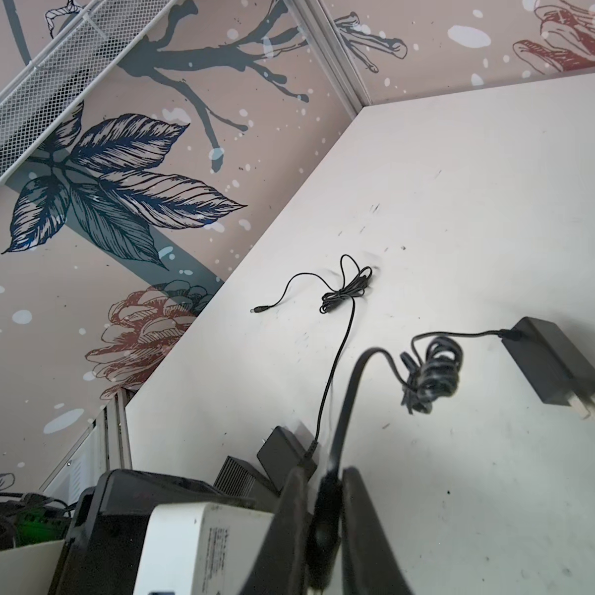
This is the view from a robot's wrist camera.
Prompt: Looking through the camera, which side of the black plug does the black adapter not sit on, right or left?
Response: left

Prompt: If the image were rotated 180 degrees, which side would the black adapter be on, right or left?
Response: left

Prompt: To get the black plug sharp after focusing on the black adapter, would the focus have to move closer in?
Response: yes

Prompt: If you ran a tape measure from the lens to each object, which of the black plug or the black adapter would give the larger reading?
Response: the black adapter

